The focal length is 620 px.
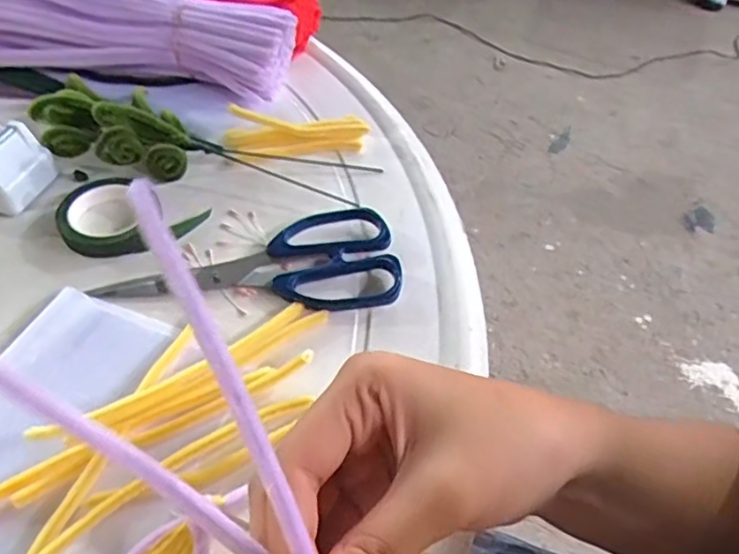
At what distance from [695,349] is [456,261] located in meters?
1.087

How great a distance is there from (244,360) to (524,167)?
4.768 ft

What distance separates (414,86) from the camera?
1754mm

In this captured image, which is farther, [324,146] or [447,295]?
[324,146]

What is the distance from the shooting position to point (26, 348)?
318 mm

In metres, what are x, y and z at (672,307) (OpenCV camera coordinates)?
(0.655, 0.066, 1.342)

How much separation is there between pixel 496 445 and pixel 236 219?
0.812ft

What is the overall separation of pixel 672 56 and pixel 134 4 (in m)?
1.955

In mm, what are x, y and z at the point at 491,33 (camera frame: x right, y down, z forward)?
(408, -817, 2077)

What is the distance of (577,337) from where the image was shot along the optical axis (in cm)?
127.9

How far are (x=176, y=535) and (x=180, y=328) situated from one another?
117 millimetres

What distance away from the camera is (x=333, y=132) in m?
0.446

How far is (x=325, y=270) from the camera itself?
14.48 inches

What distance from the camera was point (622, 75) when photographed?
1.905 m

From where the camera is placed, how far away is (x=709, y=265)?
4.703 feet

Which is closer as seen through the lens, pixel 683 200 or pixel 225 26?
pixel 225 26

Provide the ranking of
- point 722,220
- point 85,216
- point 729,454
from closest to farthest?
point 729,454, point 85,216, point 722,220

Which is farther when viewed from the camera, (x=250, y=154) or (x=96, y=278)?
(x=250, y=154)

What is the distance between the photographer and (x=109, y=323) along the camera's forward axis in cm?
33.8

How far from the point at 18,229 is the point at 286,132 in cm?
18.2

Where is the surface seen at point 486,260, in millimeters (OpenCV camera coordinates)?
(269, -37, 1421)

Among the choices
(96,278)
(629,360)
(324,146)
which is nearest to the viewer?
(96,278)

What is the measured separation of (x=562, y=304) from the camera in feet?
4.419
